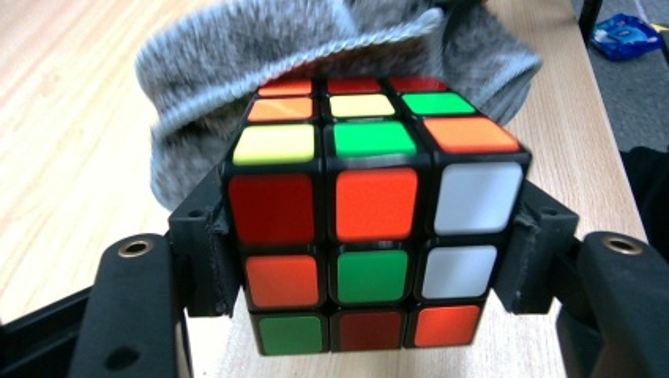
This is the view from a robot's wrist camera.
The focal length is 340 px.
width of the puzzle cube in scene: 60 mm
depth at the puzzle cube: 74 mm
